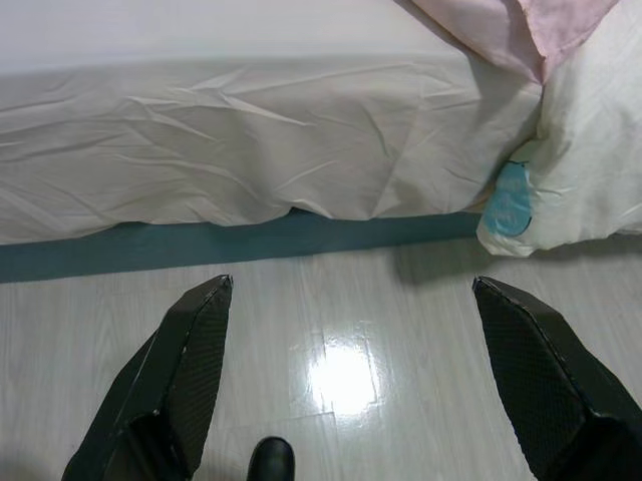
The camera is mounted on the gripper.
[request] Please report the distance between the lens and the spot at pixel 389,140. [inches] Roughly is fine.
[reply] 15 inches
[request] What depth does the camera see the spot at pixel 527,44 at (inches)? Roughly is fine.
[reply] 12 inches
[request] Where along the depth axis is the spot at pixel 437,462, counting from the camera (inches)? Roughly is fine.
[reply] 25 inches
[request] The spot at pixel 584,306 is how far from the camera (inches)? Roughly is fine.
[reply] 30 inches
